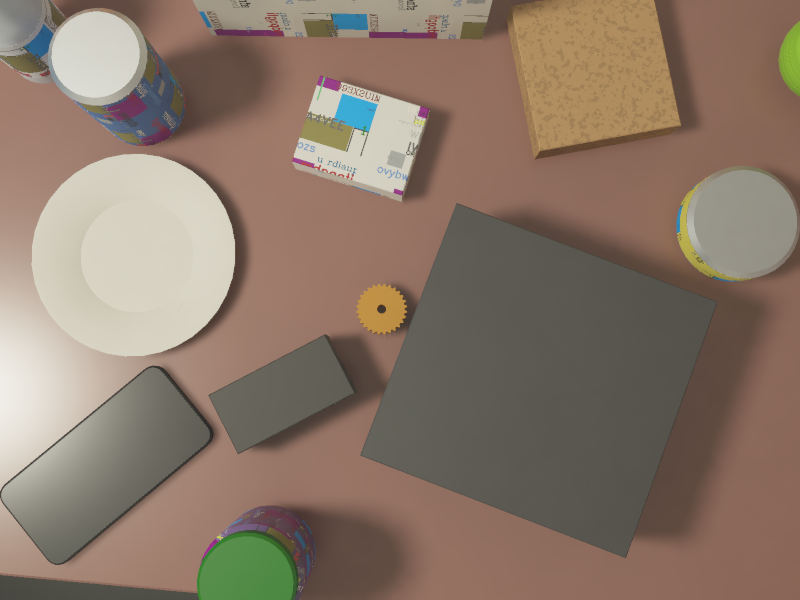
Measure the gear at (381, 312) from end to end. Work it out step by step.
Real span ≈ 3.5 cm
Opposite edges: (381, 286), (381, 332)
Span in pixels = 332 - 286 = 46 px
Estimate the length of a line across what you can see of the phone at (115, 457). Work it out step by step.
Real span ≈ 15.6 cm
Opposite edges: (25, 531), (187, 398)
Span in pixels = sqrt((187 - 25)^2 + (531 - 398)^2) = 210 px
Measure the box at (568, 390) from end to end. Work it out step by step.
Real span ≈ 19.1 cm
Opposite edges: (408, 329), (671, 429)
Span in pixels = sqrt((671 - 408)^2 + (429 - 329)^2) = 281 px
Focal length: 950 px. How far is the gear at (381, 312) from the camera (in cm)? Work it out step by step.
Depth = focal length * real span / span in pixels = 950 * 3.5 / 46 = 72.3 cm
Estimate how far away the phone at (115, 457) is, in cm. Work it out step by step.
Depth = focal length * real span / span in pixels = 950 * 15.6 / 210 = 70.6 cm
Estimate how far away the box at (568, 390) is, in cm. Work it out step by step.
Depth = focal length * real span / span in pixels = 950 * 19.1 / 281 = 64.6 cm
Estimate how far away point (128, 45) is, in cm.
62.5
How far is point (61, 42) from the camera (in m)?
0.625
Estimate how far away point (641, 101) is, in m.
0.717
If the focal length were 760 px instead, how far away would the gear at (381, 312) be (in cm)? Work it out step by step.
Depth = focal length * real span / span in pixels = 760 * 3.5 / 46 = 57.8 cm
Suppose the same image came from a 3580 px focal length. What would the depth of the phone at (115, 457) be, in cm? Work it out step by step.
Depth = focal length * real span / span in pixels = 3580 * 15.6 / 210 = 265.9 cm
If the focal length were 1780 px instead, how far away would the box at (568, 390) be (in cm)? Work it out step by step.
Depth = focal length * real span / span in pixels = 1780 * 19.1 / 281 = 121.0 cm
